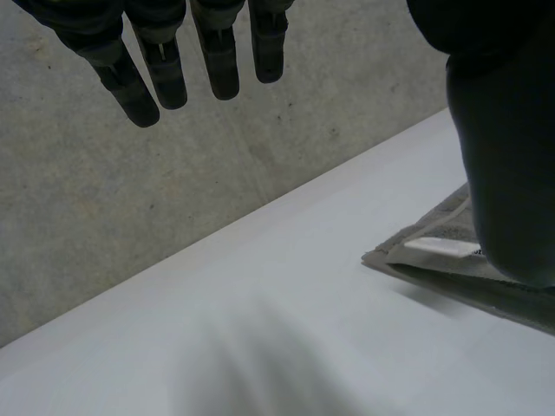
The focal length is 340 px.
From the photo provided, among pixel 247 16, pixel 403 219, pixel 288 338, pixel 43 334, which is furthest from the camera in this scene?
pixel 247 16

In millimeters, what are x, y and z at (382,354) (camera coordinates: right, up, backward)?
(67, -92, -217)

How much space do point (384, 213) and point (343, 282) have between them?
14.0 centimetres

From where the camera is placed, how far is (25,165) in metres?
0.543

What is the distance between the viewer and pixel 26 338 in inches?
21.57

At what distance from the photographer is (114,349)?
380 millimetres

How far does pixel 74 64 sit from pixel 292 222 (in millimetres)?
443

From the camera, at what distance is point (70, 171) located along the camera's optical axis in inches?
22.42

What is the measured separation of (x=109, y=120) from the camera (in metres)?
0.585

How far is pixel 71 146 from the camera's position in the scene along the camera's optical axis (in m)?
0.566

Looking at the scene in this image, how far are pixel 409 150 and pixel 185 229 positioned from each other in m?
0.452

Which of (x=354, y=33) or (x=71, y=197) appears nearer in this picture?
(x=71, y=197)

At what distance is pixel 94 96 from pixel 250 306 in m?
0.465

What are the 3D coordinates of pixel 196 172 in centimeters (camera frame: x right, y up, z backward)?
(-15.8, 7.5, -65.6)

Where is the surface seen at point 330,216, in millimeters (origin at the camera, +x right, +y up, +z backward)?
(74, -8, -482)

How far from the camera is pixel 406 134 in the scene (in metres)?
0.784

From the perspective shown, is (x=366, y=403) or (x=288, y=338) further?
(x=288, y=338)

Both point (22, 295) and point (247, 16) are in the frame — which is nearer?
point (22, 295)

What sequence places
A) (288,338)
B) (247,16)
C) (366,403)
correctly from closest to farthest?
(366,403) < (288,338) < (247,16)

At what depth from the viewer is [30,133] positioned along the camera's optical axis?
0.541 m

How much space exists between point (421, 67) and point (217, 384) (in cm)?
87.3

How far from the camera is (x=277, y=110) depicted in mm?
710

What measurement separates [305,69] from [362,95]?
0.506 ft
